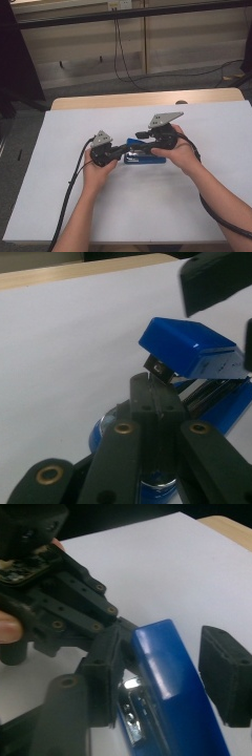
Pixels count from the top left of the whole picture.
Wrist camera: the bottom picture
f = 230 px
additional distance point 193,604 beyond the blue lid at 170,677 (inches): 6
additional distance point 210,605 beyond point 84,576 (inches): 3
additional distance point 190,588 beyond point 227,730 (inches): 5
point 101,684 depth value (inches): 3
real distance the blue lid at 170,677 to point 227,730 (inches): 4
camera depth of point 183,675 (inches): 4
point 190,588 → point 183,675 length (inches): 8
real distance point 210,605 to point 101,684 (inches): 8
